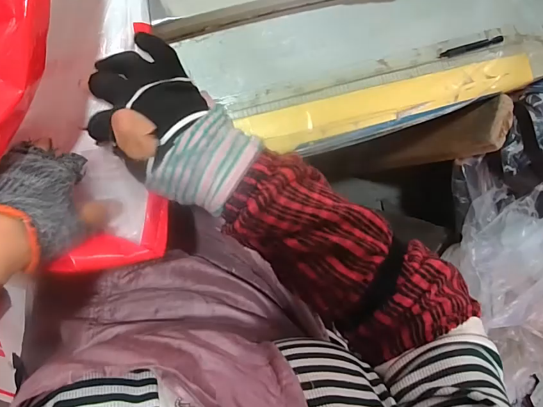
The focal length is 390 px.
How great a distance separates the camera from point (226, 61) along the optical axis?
1.301ft

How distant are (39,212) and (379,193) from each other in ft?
3.516

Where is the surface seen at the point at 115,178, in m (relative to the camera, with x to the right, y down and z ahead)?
(-0.144, -0.022, 0.342)

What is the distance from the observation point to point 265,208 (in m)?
0.269

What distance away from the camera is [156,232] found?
32.1cm

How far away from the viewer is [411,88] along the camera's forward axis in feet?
1.397

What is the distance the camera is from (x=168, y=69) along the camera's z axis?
300mm

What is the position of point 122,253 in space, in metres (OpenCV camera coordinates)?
(-0.115, 0.041, 0.292)

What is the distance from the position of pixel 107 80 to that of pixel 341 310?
0.841 feet

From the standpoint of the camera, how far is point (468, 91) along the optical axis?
0.435 metres

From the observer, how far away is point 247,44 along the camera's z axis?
39.6 cm

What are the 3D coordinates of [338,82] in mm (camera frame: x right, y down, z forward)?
(79, -127, 416)

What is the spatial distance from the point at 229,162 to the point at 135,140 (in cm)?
6.9

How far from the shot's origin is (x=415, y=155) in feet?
2.260

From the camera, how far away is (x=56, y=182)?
0.264 m
